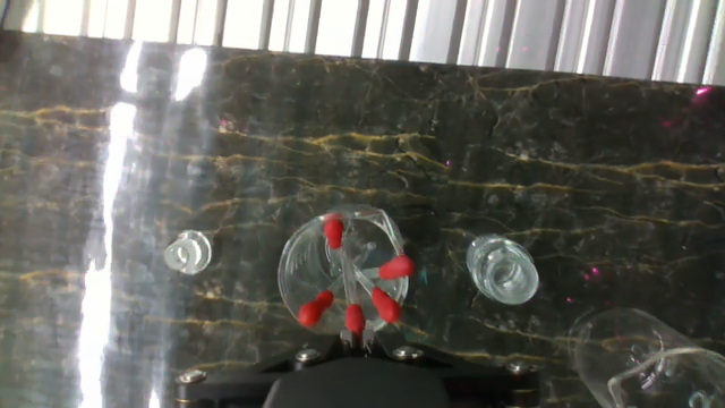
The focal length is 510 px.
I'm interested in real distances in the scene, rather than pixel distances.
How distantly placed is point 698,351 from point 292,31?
44.1cm

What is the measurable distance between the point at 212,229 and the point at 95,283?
123 millimetres

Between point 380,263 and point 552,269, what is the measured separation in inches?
5.83

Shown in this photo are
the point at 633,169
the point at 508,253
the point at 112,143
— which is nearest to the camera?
the point at 508,253

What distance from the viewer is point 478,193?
1.444 feet

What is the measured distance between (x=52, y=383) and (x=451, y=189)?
0.417m

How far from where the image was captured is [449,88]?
43.5 centimetres

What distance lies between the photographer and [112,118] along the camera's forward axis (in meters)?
0.458

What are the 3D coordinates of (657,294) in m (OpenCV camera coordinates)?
(0.247, 0.081, 0.436)

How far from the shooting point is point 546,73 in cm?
42.8

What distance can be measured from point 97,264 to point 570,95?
0.444 meters

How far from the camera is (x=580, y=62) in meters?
0.426

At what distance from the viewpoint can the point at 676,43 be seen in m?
0.420

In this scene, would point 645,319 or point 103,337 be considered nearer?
point 645,319

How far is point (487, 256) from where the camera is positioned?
0.379m

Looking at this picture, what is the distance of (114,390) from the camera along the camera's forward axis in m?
0.483

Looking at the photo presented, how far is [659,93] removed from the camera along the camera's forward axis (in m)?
0.422

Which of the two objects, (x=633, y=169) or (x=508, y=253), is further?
(x=633, y=169)

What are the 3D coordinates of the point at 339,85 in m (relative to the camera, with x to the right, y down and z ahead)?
(-0.023, -0.098, 0.441)

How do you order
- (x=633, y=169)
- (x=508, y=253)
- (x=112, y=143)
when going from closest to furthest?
1. (x=508, y=253)
2. (x=633, y=169)
3. (x=112, y=143)

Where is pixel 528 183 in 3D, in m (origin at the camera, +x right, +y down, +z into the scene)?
(0.138, -0.014, 0.436)

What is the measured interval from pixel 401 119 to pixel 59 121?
0.307 m

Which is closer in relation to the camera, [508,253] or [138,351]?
[508,253]
